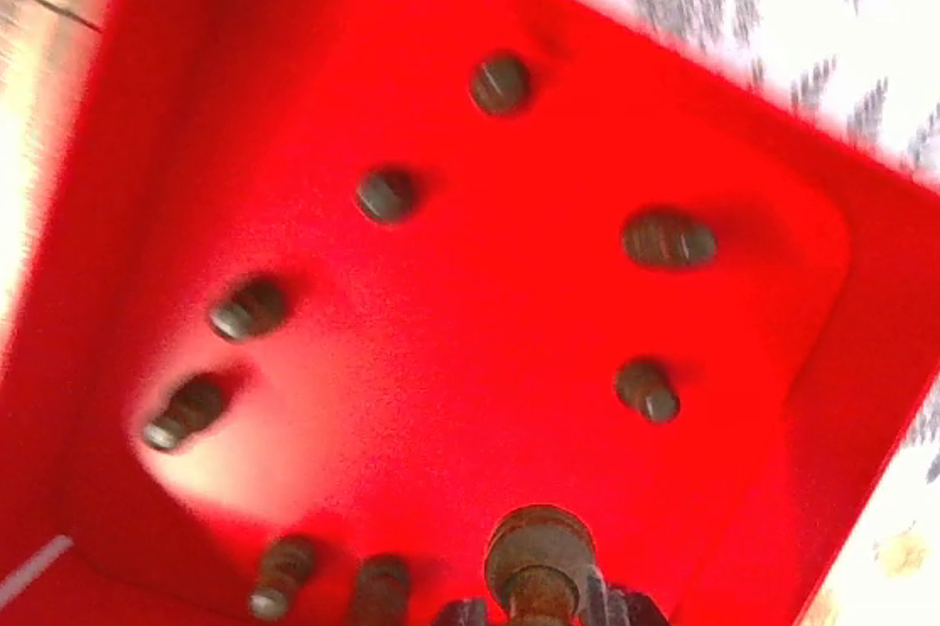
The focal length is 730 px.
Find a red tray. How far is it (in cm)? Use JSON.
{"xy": [424, 414], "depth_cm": 20.7}
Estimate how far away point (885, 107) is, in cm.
20.2
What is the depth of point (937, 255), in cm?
16.5
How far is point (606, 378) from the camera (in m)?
0.21
